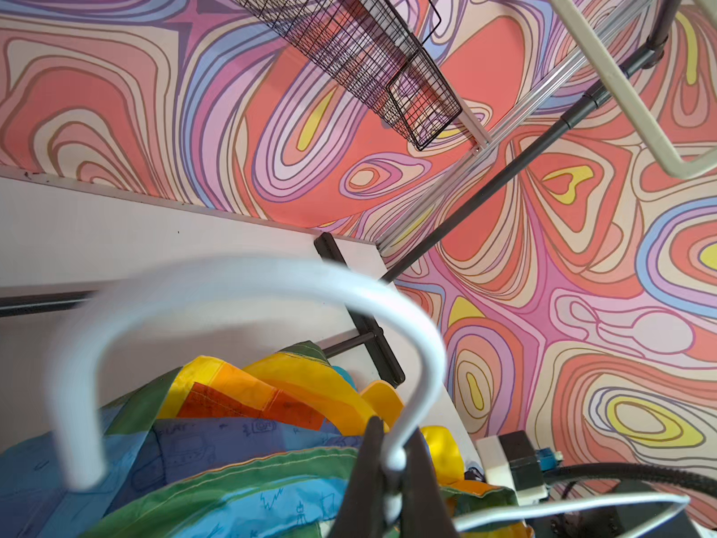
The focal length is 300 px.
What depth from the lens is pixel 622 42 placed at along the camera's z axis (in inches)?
25.23

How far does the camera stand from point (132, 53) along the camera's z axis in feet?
1.354

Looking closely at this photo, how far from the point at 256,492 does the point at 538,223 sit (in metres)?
0.796

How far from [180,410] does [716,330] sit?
862 mm

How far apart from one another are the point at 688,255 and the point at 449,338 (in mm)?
560

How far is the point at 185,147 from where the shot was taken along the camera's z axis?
0.535 m

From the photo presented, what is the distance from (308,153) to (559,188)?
0.610m

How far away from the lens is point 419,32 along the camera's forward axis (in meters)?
0.525

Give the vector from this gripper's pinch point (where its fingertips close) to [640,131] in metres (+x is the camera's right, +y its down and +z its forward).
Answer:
(0.207, -0.148, 0.114)

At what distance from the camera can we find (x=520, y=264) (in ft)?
2.469

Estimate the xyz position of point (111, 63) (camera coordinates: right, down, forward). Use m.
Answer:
(-0.312, -0.245, 0.414)

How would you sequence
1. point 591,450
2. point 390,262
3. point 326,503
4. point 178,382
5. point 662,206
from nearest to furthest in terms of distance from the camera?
point 326,503 < point 178,382 < point 662,206 < point 591,450 < point 390,262

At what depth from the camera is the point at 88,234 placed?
0.456m

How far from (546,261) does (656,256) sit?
208 mm

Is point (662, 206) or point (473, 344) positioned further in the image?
point (473, 344)

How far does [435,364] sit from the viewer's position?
0.065 metres

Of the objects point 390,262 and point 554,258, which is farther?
point 390,262

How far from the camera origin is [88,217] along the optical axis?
468mm

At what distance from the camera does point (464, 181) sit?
0.881 metres

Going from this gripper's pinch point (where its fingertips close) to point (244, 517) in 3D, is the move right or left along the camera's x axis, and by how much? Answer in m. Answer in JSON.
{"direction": "left", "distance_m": 0.070}

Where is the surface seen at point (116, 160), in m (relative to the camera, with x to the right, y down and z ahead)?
(-0.373, -0.159, 0.506)

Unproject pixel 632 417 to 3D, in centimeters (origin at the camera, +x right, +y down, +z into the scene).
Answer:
(57.7, 29.4, 58.1)

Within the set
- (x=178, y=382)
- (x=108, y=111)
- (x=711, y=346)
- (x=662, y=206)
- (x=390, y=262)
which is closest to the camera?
(x=178, y=382)

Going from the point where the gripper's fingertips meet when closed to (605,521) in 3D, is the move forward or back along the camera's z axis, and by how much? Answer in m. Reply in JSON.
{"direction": "forward", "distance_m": 0.138}

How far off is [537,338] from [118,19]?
914mm

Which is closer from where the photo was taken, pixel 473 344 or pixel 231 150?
pixel 231 150

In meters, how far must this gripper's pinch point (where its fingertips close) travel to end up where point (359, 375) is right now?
0.564
